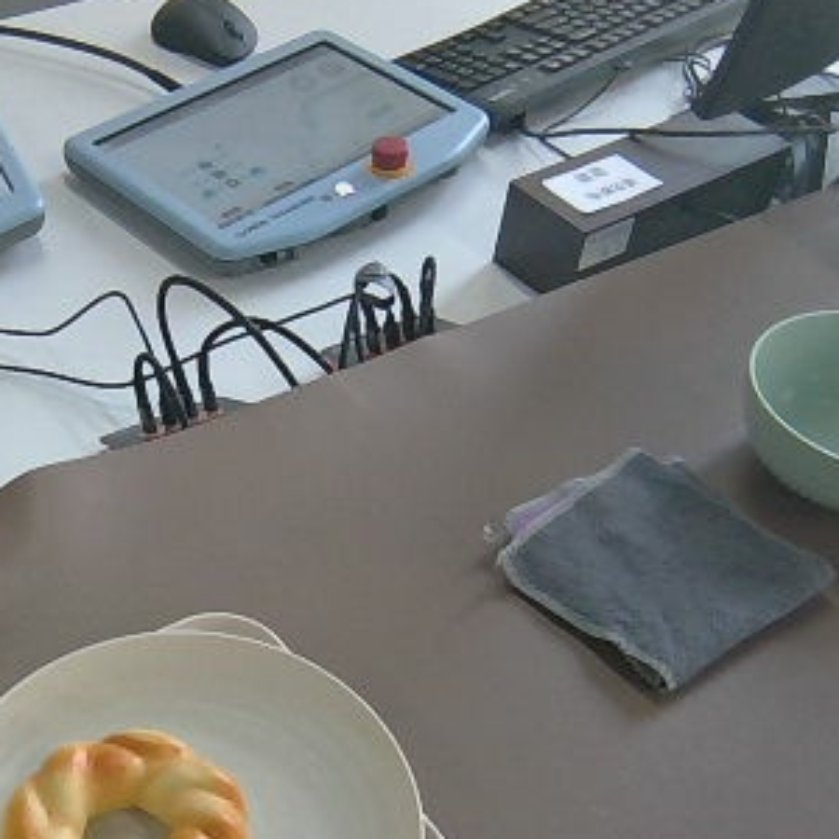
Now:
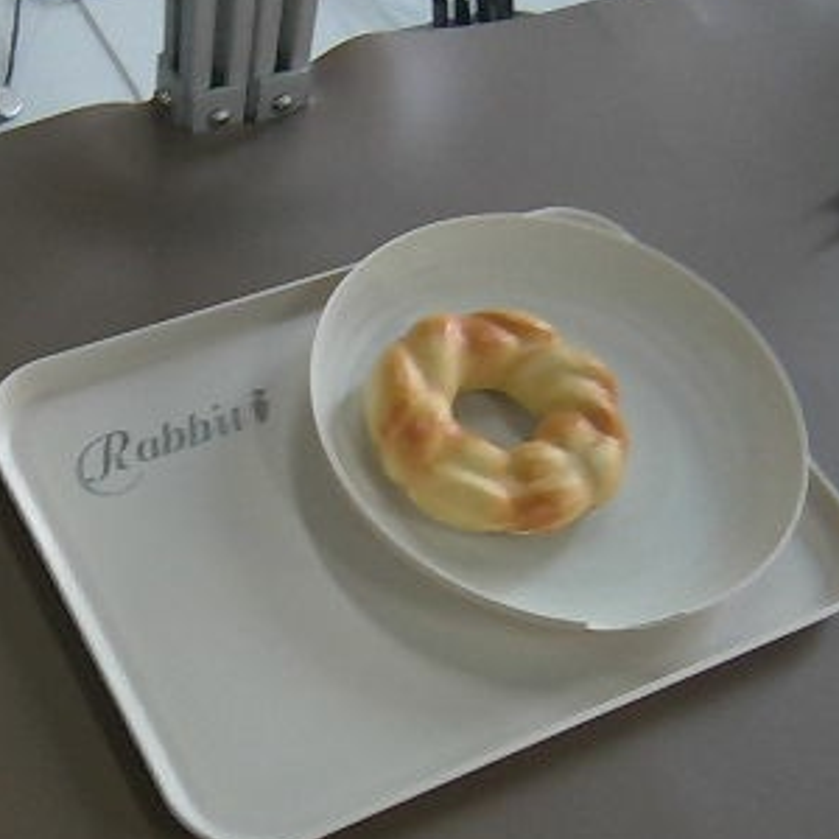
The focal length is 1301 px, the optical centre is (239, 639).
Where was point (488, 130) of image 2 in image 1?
[144, 542]
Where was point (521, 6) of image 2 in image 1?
[227, 396]
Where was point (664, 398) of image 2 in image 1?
[301, 791]
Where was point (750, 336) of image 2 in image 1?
[372, 723]
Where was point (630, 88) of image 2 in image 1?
[283, 482]
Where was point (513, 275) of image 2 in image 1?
[150, 689]
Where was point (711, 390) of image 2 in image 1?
[344, 778]
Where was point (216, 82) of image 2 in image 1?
out of view
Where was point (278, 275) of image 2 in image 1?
out of view
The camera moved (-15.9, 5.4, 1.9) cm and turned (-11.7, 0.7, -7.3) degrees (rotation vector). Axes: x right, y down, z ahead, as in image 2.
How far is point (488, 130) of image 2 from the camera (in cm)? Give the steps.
Same point in image 1: (144, 542)
Lens distortion: small
Without the rotation = (144, 542) rotated by (11.7, -0.7, 7.3) degrees = (155, 254)
Parallax in x = 155 - 488 = -333 px
Pixels from centre = 155 - 239 = -84 px
Depth = (focal length * move right - pixels from centre * move ahead) / parallax = (1301 * (-15.9) - (-84) * 1.9) / (-333) = (-20685.9 - (-159.6)) / (-333) = -20526.3 / (-333) = 61.6 cm
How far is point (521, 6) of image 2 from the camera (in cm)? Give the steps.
Same point in image 1: (227, 396)
Lens distortion: small
Without the rotation = (227, 396) rotated by (11.7, -0.7, 7.3) degrees = (260, 106)
Parallax in x = 260 - 521 = -261 px
Pixels from centre = 260 - 239 = 21 px
Depth = (focal length * move right - pixels from centre * move ahead) / parallax = (1301 * (-15.9) - 21 * 1.9) / (-261) = (-20685.9 - 39.9) / (-261) = -20725.8 / (-261) = 79.4 cm
